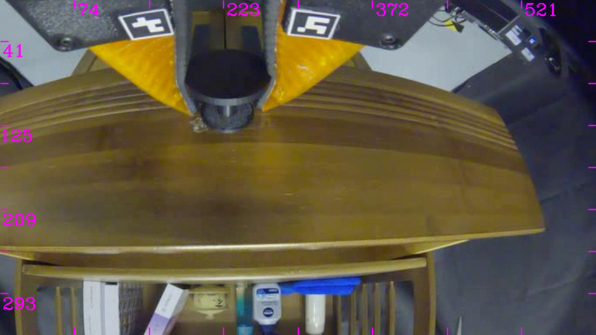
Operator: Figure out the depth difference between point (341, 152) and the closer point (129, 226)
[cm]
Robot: 4.5
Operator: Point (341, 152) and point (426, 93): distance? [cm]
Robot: 11.6
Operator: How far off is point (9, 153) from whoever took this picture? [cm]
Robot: 10.5
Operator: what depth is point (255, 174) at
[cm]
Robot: 13.2
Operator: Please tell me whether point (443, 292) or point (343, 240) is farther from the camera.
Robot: point (443, 292)
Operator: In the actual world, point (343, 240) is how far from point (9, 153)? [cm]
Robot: 20.9
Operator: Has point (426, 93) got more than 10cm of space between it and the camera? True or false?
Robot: True
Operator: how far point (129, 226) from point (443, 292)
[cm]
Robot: 127.2
